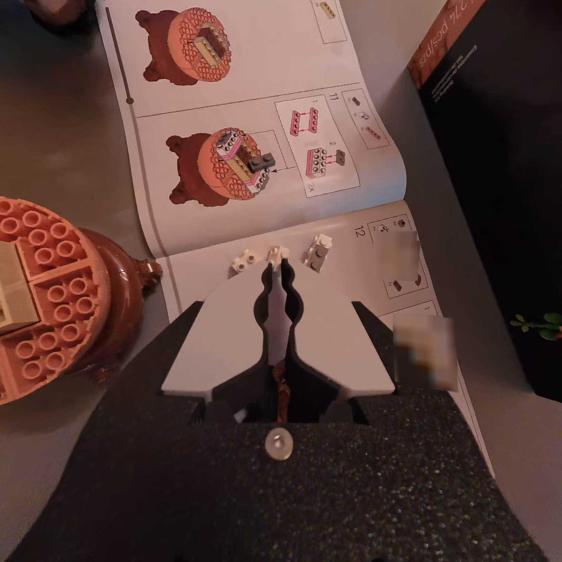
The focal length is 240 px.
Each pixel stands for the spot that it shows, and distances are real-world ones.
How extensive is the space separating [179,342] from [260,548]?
0.178 feet

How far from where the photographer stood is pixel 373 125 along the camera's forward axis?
6.78 inches

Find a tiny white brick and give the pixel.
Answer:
(278, 254)

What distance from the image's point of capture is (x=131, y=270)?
0.127 metres

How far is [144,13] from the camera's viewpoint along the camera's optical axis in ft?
0.546

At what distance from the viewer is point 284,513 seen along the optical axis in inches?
1.59

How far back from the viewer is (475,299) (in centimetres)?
16.9

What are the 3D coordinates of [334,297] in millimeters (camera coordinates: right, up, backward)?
(22, -7, -97)

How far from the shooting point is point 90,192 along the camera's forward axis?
151 mm

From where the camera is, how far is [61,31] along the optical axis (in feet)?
0.516

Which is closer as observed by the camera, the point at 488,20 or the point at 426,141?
the point at 488,20

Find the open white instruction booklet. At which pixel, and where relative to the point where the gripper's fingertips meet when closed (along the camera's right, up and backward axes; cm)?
(259, 91), offset (-1.4, 12.6, -2.6)

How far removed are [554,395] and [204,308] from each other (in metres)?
0.222

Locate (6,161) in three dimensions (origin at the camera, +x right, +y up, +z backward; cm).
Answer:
(-17.1, 7.5, -14.7)

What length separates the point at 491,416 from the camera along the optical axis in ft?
0.526

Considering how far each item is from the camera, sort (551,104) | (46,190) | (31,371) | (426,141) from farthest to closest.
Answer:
1. (426,141)
2. (46,190)
3. (551,104)
4. (31,371)

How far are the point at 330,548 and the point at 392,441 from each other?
0.072 ft

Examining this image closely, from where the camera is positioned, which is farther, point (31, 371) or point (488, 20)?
point (488, 20)

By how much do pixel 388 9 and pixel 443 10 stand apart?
0.062 meters
